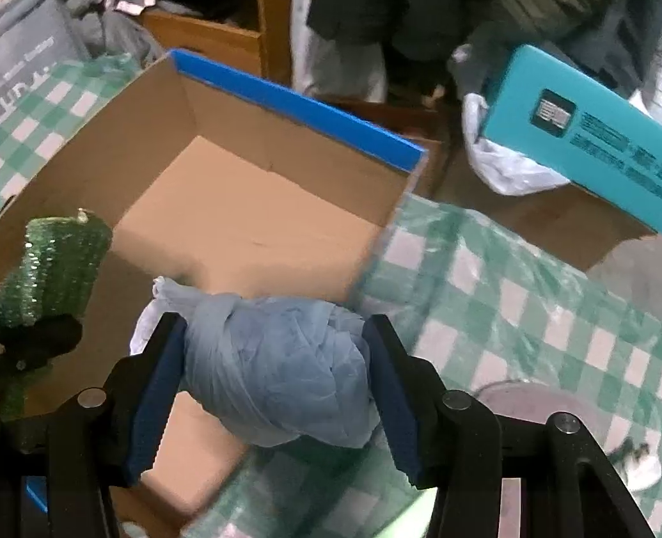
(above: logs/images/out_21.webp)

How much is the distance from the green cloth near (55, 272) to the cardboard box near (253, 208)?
236 millimetres.
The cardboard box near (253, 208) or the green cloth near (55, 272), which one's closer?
The green cloth.
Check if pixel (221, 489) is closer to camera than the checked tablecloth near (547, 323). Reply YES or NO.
YES.
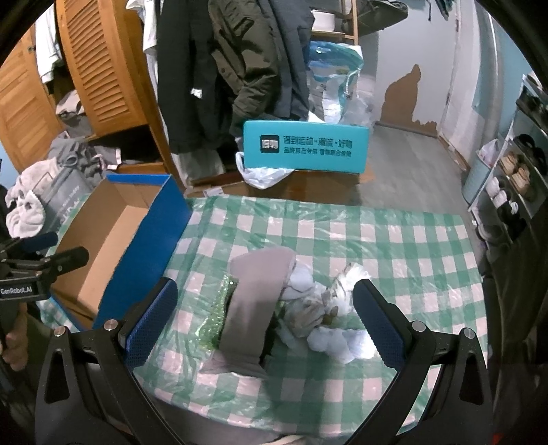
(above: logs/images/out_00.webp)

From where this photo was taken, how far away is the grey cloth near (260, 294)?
247 millimetres.
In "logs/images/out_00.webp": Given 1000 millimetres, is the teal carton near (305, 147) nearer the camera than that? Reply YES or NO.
YES.
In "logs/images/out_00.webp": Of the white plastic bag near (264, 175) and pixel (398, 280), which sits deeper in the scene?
The white plastic bag near (264, 175).
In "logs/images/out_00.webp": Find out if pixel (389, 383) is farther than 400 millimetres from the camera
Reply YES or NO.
NO.
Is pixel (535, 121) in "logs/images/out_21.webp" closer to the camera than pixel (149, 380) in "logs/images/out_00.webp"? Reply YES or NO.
NO.
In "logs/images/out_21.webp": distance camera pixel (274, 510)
238 millimetres.
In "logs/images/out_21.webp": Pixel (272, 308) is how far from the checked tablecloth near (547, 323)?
291 millimetres.
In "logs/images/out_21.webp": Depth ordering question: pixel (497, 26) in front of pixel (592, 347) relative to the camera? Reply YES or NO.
NO.
